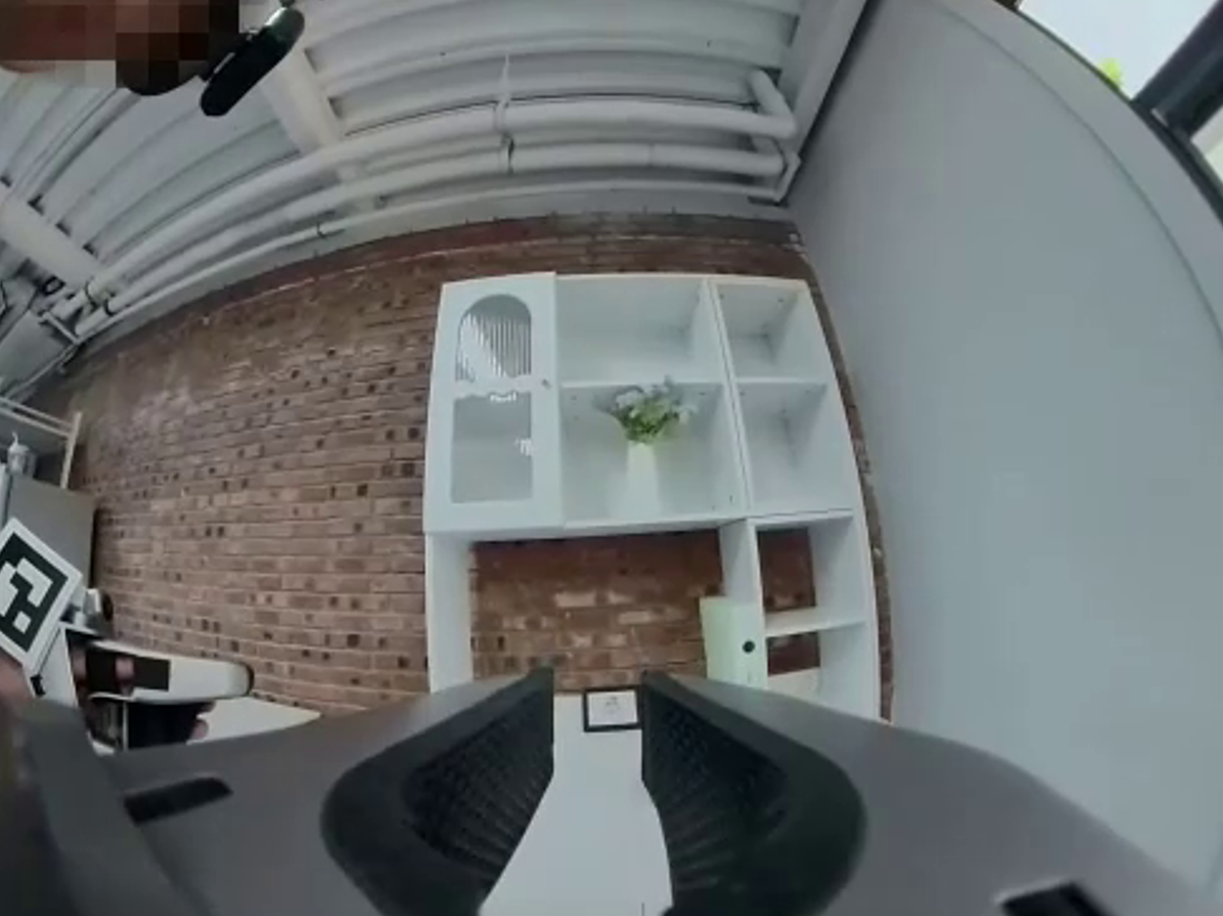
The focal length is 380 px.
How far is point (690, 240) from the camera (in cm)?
137.0
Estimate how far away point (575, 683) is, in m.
1.04
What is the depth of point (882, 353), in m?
1.04
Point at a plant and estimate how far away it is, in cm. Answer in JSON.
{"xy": [650, 408], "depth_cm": 84.4}
